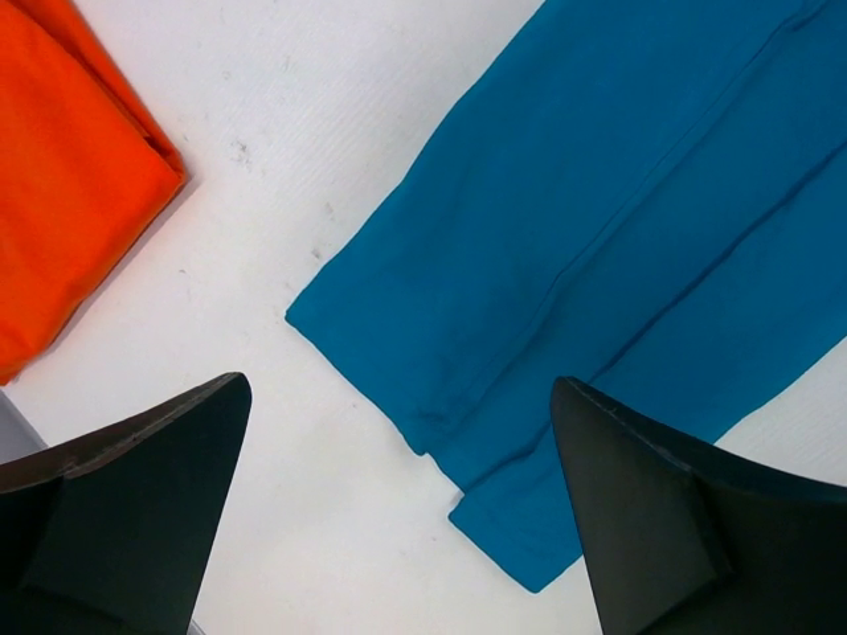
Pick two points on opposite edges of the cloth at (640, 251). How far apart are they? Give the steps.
Real size ~ 23.8 cm
Opposite edges: (490, 69), (765, 401)
Size in the image = sqrt((765 - 490)**2 + (401 - 69)**2) = 431 px
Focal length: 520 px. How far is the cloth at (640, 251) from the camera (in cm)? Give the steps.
Depth = focal length * real size / size in the image = 520 * 23.8 / 431 = 28.7 cm
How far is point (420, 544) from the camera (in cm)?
34.0
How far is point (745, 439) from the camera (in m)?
0.284
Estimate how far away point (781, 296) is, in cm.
26.8
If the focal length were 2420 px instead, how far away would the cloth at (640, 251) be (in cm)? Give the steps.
Depth = focal length * real size / size in the image = 2420 * 23.8 / 431 = 133.6 cm
